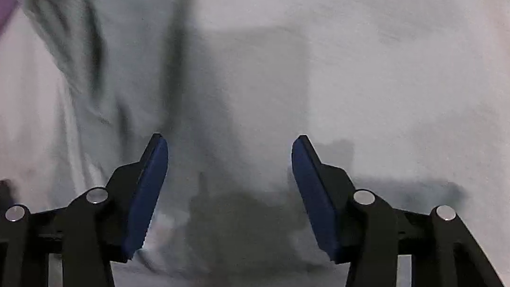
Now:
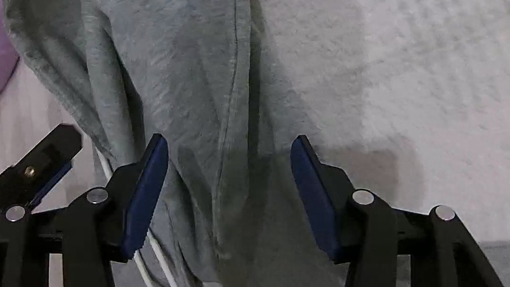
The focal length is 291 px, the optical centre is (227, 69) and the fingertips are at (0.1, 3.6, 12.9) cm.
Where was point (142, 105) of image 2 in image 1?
[109, 65]
